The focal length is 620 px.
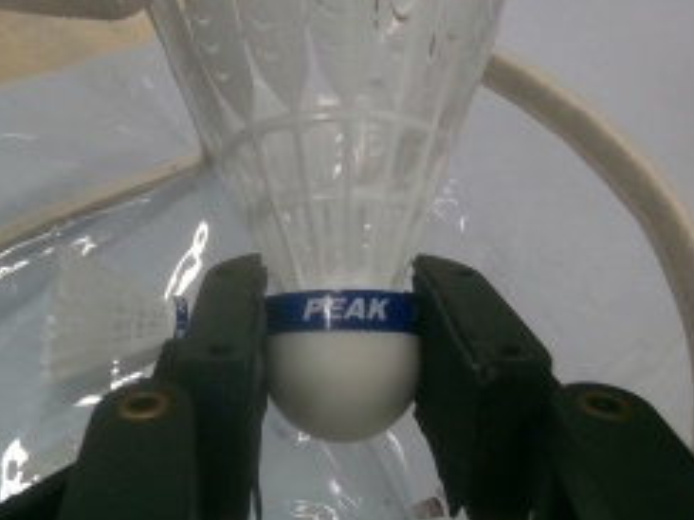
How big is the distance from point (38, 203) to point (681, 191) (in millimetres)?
400

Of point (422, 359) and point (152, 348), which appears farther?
point (152, 348)

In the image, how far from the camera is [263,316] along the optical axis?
0.09 metres

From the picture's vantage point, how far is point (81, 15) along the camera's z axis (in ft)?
0.65

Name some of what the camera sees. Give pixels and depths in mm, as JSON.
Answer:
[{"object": "white shuttlecock", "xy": [337, 140], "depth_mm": 90}, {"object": "cream webbing handle", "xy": [672, 254], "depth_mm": 132}]

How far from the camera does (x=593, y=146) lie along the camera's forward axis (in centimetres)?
14.0

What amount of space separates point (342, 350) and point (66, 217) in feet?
0.87

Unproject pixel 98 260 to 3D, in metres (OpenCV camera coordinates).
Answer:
(-0.129, 0.000, 0.308)

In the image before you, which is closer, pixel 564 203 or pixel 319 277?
pixel 319 277

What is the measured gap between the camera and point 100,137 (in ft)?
1.10

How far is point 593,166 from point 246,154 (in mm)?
86

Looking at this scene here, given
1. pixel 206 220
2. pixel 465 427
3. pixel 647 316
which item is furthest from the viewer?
pixel 647 316

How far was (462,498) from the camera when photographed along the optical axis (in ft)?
0.27

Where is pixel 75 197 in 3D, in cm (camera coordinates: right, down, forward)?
(-14.4, -3.3, 31.2)

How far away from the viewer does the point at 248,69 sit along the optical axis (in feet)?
0.29

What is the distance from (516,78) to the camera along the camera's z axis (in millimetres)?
142

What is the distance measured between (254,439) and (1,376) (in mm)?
250

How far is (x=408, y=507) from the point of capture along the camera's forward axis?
0.30 metres
